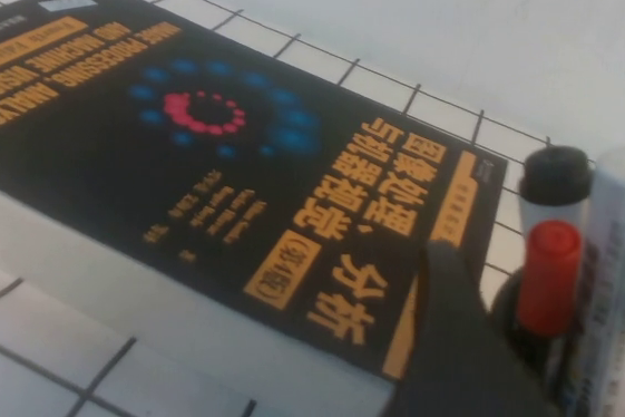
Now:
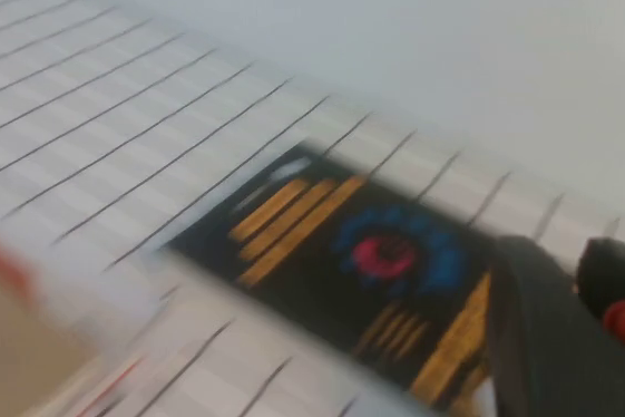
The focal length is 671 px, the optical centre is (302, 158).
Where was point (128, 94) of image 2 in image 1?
out of view
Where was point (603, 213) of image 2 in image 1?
[472, 104]
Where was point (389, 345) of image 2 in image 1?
[218, 217]
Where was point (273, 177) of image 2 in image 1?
[38, 9]
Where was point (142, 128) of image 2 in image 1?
out of view
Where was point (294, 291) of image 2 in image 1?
[60, 143]
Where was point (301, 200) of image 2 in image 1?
[81, 38]
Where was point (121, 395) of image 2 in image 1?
out of view
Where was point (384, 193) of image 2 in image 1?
[210, 44]
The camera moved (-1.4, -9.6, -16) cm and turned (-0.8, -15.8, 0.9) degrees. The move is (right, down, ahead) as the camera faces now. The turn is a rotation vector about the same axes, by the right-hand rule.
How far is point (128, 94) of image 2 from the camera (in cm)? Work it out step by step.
In image 1: out of view, so can't triangulate
Estimated depth ~ 66.0 cm
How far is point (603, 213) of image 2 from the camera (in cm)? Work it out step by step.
In image 1: (472, 104)
Lens distortion: small
Corrected for the turn = (472, 104) rotated by (0.8, 15.8, -0.9) degrees = (689, 83)
Parallax in y = 83 - 213 = -130 px
Pixels from centre = 83 - 158 = -75 px
Depth = (focal length * move down - pixels from centre * move ahead) / parallax = (671 * (-9.6) - (-75) * (-16)) / (-130) = (-6441.6 - 1200) / (-130) = -7641.6 / (-130) = 58.8 cm
